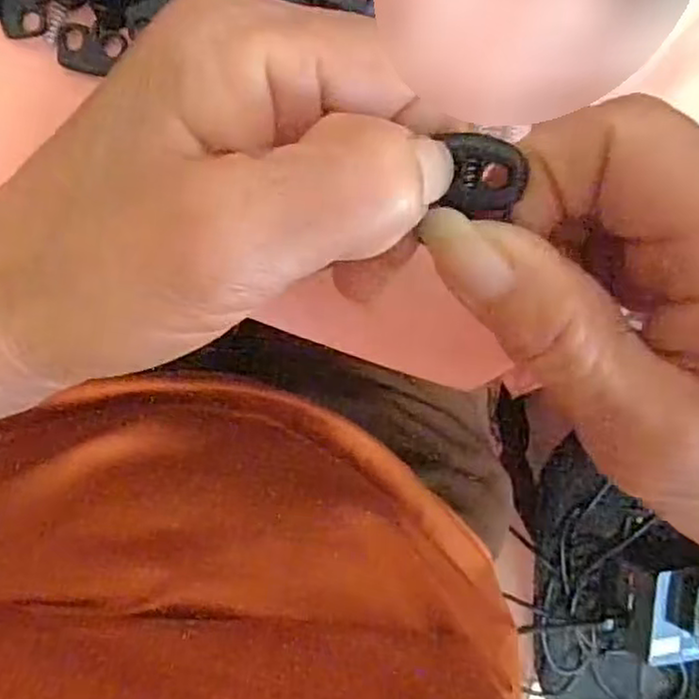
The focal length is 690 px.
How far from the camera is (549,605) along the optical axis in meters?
0.56

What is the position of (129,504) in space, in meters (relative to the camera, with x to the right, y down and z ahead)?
(-0.086, 0.060, 0.265)

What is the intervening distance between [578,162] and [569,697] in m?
0.56

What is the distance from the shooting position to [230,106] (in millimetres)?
114

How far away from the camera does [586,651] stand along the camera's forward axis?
585 millimetres

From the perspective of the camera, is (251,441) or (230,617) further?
(251,441)

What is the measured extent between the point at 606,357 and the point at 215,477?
19.1 cm

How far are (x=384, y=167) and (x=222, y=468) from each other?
0.21 meters

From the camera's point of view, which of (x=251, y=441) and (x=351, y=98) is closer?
(x=351, y=98)

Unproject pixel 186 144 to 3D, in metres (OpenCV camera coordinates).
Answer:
(-0.028, -0.035, 0.112)

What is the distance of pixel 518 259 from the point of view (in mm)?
136

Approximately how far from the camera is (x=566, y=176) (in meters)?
0.14

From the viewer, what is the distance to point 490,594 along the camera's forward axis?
1.129 ft

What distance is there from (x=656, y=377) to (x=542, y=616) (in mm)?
471

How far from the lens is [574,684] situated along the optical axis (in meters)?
0.59

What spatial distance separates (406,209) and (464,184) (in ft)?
0.10

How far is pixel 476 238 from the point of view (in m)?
0.14

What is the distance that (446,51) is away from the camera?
0.638 feet

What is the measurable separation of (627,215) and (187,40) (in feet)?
0.28

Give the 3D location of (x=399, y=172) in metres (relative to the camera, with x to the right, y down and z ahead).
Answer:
(0.008, -0.029, 0.111)

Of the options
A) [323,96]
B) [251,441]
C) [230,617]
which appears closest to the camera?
[323,96]

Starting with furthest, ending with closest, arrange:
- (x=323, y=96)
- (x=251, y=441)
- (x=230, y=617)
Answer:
(x=251, y=441) > (x=230, y=617) > (x=323, y=96)
